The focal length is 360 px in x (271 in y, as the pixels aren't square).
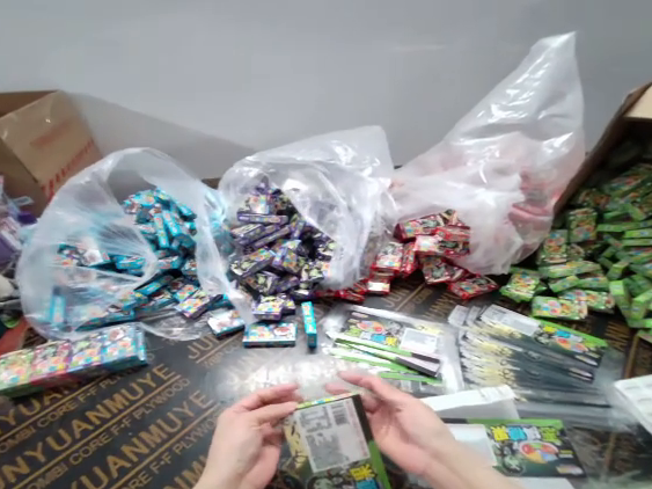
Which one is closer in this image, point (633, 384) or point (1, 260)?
point (633, 384)

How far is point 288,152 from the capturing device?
0.701 meters

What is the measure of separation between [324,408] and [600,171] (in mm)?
754

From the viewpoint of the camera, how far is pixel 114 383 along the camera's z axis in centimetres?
49.2

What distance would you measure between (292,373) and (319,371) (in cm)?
4.1

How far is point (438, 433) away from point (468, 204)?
1.386ft

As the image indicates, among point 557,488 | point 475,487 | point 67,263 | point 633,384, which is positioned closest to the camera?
point 475,487

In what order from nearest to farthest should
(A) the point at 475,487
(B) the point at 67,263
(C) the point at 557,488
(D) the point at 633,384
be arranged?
(A) the point at 475,487 < (C) the point at 557,488 < (D) the point at 633,384 < (B) the point at 67,263

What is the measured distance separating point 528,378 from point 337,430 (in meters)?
0.328

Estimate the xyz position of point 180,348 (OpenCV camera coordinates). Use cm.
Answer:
(-23.8, 22.4, 55.7)

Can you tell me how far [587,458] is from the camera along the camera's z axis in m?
0.411

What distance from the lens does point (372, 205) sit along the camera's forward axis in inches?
25.55

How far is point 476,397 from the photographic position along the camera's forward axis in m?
0.446

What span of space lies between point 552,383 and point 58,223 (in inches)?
30.21

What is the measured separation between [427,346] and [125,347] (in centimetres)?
46.9

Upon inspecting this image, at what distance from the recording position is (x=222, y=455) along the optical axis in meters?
0.266

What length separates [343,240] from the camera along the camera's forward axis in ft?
2.036

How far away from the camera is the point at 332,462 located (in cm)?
32.6

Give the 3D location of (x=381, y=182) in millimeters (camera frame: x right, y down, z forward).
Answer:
(96, -140, 667)

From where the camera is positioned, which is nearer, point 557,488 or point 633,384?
point 557,488

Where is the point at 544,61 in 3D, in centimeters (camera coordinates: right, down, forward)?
(36.9, -40.4, 69.6)

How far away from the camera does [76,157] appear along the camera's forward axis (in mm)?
933
